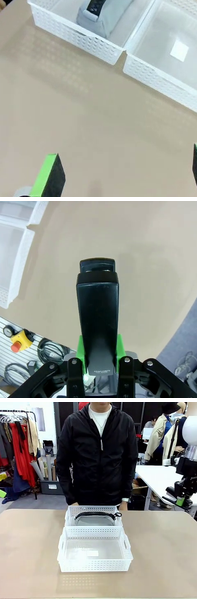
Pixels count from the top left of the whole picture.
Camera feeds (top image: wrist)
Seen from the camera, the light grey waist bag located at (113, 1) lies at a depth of 469 mm.
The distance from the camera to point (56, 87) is 445 mm.
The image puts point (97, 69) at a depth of 474 mm.
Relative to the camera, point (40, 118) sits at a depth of 416 mm.
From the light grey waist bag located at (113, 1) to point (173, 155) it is 333 mm.
